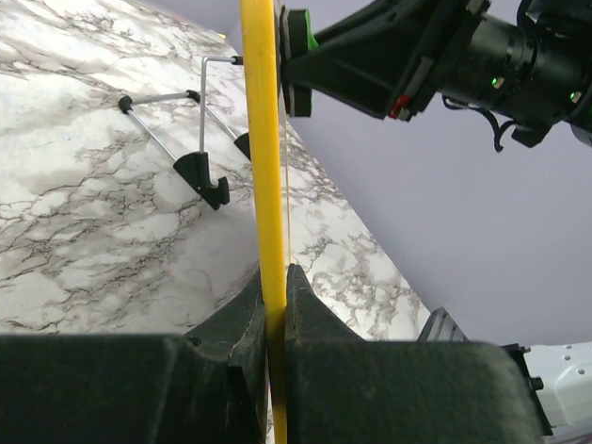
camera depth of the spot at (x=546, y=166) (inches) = 23
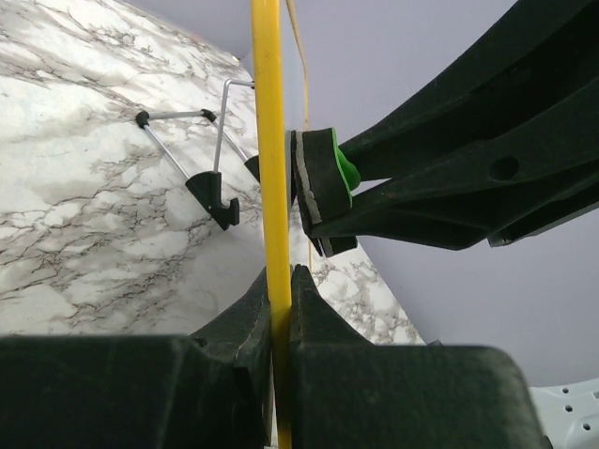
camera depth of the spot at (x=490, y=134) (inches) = 6
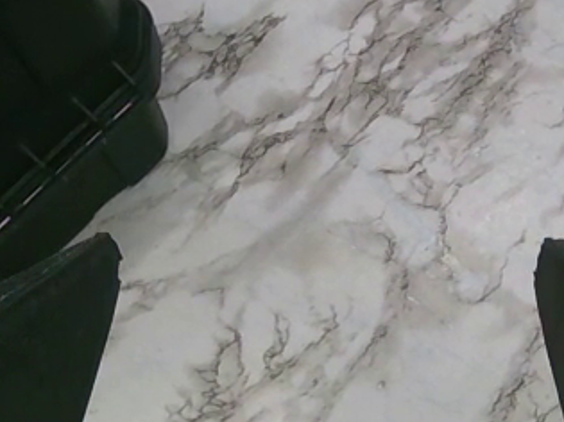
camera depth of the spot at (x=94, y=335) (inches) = 6
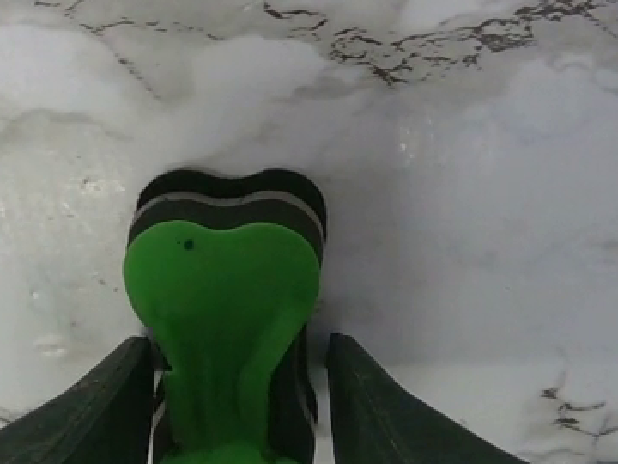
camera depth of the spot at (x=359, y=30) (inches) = 5
